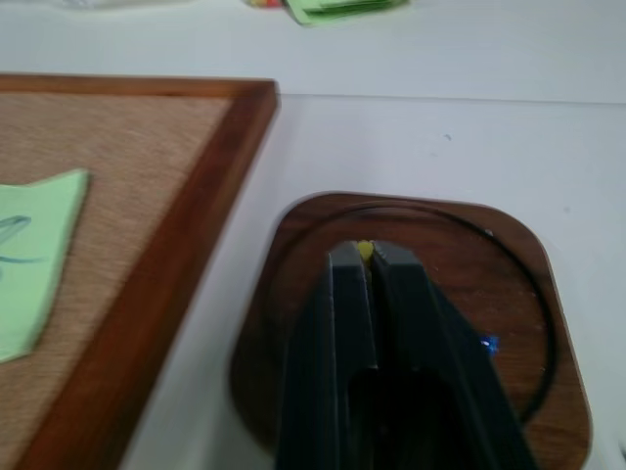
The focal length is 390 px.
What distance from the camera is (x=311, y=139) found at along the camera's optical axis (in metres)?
0.189

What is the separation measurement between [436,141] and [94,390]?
0.557 feet

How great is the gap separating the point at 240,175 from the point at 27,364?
100 mm

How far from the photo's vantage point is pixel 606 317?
0.114 meters

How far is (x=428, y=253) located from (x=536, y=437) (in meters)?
0.060

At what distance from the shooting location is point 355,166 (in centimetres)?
17.3

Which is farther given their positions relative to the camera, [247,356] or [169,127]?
[169,127]

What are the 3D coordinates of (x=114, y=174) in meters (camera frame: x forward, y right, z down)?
(0.172, -0.086, -0.027)

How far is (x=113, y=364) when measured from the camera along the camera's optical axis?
0.104m

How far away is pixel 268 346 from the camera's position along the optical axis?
0.115 metres

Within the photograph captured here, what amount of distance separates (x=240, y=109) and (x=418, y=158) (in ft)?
0.308

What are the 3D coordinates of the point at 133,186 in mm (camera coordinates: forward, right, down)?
(166, -75, -21)

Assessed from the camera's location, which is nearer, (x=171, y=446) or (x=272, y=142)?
(x=171, y=446)

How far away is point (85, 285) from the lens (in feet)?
0.428

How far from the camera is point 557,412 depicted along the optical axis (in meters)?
0.096

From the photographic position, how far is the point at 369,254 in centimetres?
9.2
